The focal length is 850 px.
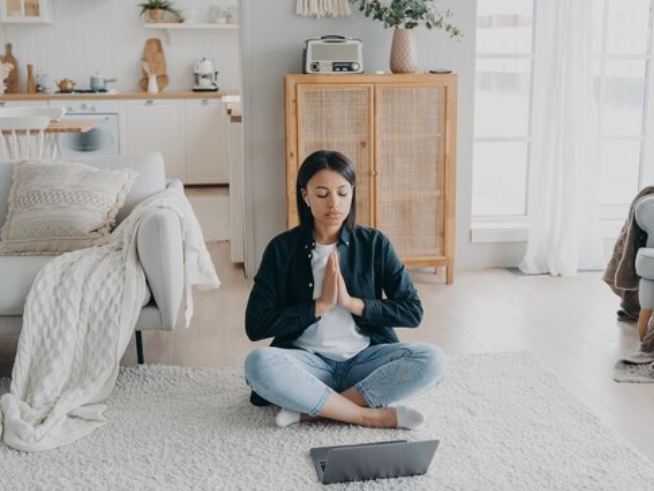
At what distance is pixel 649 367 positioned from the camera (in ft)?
10.1

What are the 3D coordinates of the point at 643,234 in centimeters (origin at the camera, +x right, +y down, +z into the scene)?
(133, -5, 352)

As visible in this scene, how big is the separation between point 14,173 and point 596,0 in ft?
9.77

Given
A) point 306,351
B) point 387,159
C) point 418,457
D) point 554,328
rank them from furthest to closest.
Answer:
point 387,159
point 554,328
point 306,351
point 418,457

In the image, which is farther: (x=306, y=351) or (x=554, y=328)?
(x=554, y=328)

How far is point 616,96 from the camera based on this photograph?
471 cm

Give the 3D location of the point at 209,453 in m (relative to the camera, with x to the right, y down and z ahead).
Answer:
(-0.33, 0.58, 2.41)

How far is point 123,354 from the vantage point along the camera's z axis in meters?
3.06

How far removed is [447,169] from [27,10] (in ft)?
15.0

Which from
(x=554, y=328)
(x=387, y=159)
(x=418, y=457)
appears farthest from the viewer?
(x=387, y=159)

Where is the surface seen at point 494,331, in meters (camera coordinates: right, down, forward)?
(0.71, 0.36, 3.59)

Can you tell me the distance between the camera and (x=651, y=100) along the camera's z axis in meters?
4.70

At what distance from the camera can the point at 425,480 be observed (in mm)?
2219

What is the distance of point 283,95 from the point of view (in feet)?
14.5

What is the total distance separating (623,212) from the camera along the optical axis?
16.0ft

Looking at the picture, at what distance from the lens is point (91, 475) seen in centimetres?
229

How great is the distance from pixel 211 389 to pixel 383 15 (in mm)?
2195

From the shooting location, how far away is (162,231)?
2.89 meters

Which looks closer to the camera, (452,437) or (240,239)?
(452,437)

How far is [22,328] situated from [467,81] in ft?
8.86

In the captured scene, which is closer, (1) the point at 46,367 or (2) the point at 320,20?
(1) the point at 46,367

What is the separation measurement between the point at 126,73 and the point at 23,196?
4.66 m

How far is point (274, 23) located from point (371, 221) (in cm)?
113
